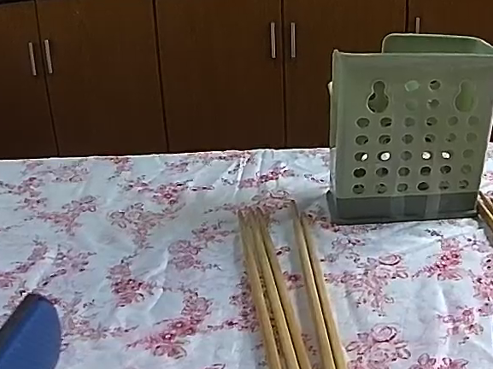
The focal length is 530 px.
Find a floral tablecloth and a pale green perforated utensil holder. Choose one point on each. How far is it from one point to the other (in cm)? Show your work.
Floral tablecloth: at (111, 280), depth ≈ 35.0 cm
Pale green perforated utensil holder: at (407, 130), depth ≈ 38.6 cm
Difference across the image ≈ 24.0 cm
Depth difference = 38.6 − 35.0 = 3.6 cm
Total distance = √(difference across the image² + depth difference²) = √(24.0² + 3.6²) = 24.3 cm
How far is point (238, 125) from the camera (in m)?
1.608
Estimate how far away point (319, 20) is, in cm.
149.3
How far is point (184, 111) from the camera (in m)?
1.582
